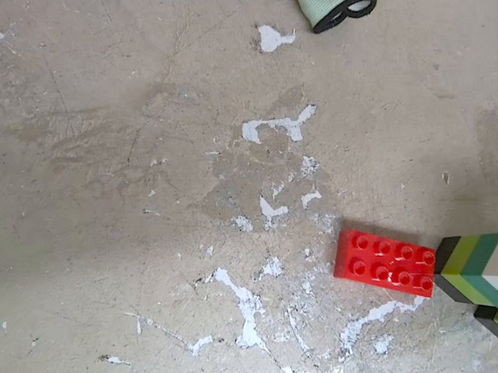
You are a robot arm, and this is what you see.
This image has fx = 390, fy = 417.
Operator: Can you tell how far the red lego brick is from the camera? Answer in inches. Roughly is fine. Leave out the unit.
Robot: 10
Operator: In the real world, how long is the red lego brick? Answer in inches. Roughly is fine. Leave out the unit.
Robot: 3
